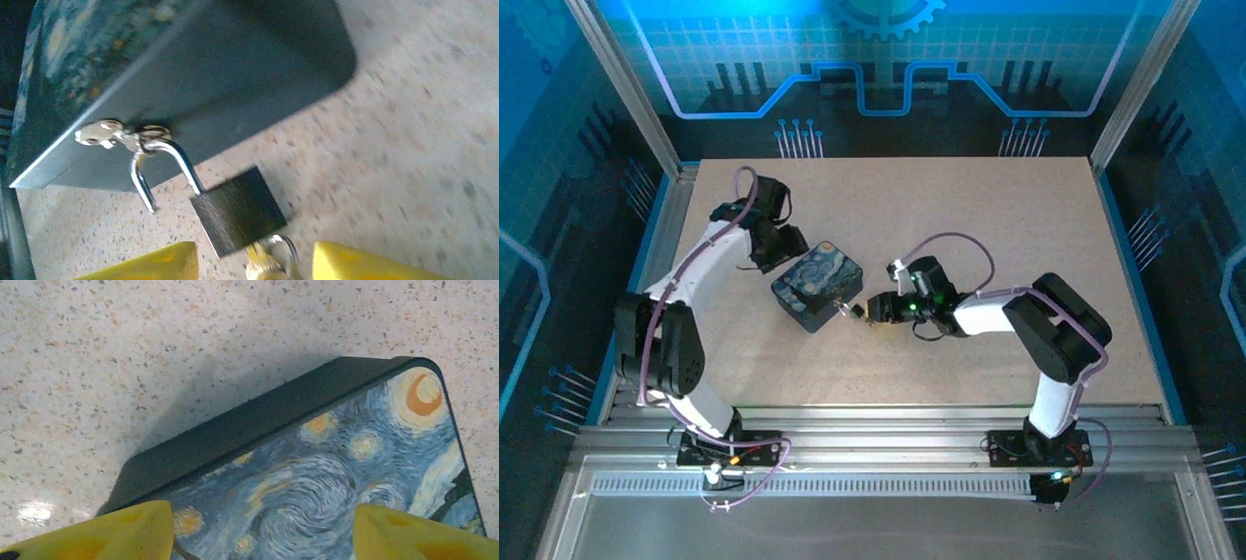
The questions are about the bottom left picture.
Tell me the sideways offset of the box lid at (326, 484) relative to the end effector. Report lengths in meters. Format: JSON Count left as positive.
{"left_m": -0.029}
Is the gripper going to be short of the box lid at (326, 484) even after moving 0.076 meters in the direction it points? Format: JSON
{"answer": false}
